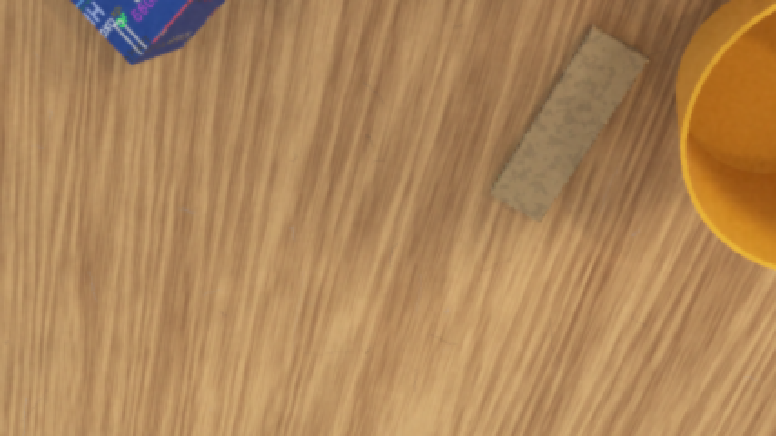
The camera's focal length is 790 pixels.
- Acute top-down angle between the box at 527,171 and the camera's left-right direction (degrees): 63
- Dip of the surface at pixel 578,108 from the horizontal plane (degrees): 0
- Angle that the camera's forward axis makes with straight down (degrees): 24
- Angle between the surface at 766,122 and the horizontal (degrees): 0
